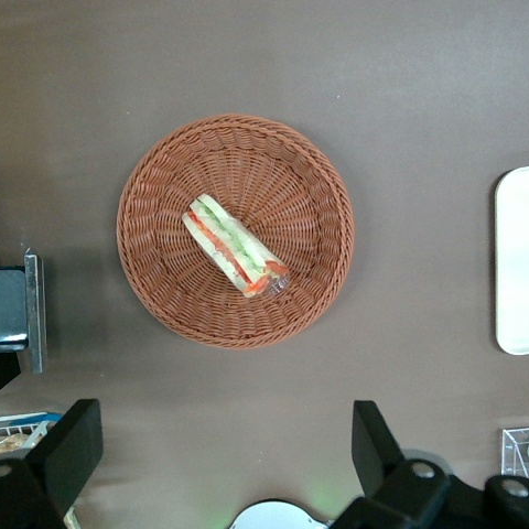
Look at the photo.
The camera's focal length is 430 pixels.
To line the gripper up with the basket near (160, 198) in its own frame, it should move 0.12 m to the left and 0.08 m up.
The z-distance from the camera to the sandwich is 0.49 m.
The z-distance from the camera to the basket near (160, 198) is 0.56 m.
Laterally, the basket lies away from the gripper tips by 0.12 m to the left.
